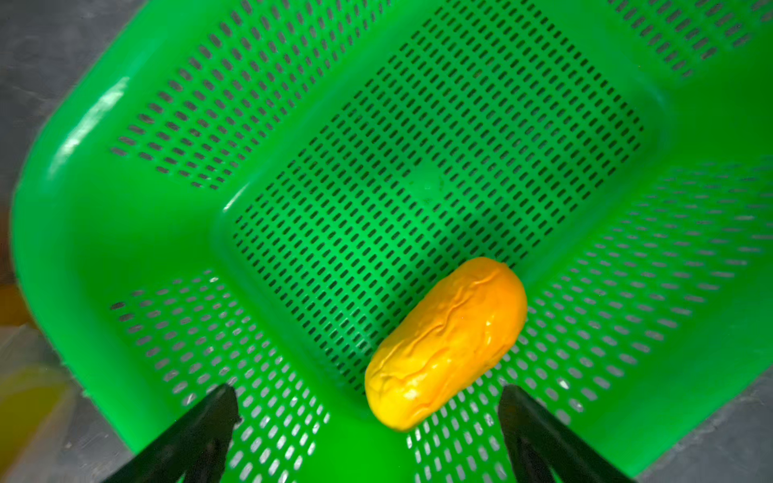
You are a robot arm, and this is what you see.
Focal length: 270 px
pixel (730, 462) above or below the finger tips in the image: below
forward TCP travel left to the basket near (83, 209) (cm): 5.6
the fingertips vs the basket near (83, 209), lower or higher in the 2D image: lower
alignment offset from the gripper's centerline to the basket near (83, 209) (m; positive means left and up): 0.137, 0.044
